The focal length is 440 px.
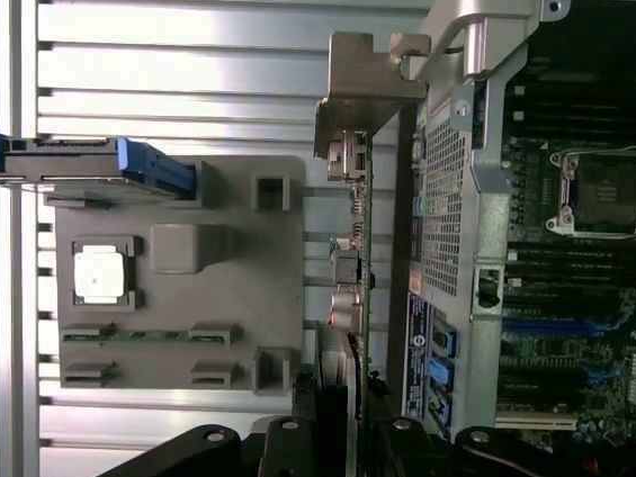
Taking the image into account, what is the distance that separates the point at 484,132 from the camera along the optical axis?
0.793 ft

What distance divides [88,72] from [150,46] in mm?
60

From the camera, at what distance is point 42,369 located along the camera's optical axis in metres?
0.399

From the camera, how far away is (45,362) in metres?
0.400

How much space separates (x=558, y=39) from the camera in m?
0.289

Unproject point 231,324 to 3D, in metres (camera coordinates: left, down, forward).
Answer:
(0.077, 0.077, 0.391)

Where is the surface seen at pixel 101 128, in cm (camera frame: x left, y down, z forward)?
(19.3, -9.8, 39.6)

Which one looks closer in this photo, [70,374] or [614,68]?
[614,68]

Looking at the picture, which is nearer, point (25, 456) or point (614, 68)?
point (614, 68)

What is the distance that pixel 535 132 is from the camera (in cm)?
37.3

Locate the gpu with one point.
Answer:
(360, 263)

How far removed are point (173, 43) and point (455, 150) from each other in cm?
27.1

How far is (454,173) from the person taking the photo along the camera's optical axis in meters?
0.270

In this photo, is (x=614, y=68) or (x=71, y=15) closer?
(x=614, y=68)

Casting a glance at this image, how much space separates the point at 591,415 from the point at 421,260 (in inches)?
8.51

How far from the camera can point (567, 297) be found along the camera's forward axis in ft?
1.236

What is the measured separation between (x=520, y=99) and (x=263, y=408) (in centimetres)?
34.7

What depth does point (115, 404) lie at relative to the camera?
0.398 metres
